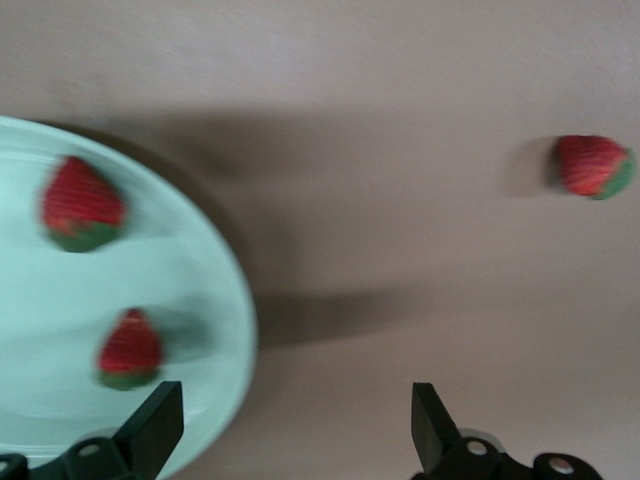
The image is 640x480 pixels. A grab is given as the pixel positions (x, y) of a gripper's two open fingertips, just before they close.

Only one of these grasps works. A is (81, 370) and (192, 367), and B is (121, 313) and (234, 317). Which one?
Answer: A

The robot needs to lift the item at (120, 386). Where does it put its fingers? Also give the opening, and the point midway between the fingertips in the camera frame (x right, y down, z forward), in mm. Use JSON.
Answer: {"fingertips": [[82, 326], [189, 363]], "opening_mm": 54, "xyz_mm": [-92, 51, 192]}

